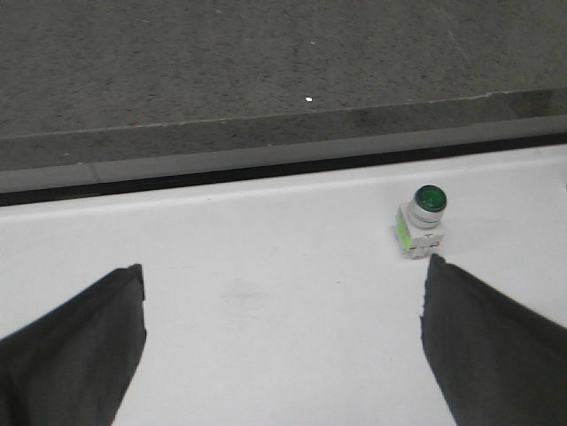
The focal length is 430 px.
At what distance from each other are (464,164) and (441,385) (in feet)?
1.370

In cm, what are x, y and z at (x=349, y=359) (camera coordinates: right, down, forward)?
(5.3, 13.6, 35.6)

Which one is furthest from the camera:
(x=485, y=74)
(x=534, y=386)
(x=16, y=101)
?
(x=485, y=74)

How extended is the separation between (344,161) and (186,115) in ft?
0.604

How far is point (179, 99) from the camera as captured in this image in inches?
15.22

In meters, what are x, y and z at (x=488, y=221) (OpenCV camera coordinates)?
(0.203, 0.028, 0.434)

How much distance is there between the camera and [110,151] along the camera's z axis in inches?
15.02

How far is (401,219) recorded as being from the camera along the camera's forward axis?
392 millimetres

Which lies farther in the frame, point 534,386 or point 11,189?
point 11,189

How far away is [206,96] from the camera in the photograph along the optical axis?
1.283 feet

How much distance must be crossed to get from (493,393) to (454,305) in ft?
0.063

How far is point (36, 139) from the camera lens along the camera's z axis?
1.177 ft

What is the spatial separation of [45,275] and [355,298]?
27.6 cm

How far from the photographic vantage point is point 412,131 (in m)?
0.442

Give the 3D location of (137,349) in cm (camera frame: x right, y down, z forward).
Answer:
(-3.5, 3.7, 10.4)

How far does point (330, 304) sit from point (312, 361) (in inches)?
2.02

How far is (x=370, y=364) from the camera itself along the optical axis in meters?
0.355

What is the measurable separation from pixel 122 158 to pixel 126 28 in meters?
0.146

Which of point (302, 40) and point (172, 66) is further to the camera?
point (302, 40)

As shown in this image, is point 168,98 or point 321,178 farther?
point 321,178

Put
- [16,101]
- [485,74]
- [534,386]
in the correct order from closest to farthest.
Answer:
[534,386]
[16,101]
[485,74]

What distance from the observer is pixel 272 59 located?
0.425 metres

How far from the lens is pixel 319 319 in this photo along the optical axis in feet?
1.228
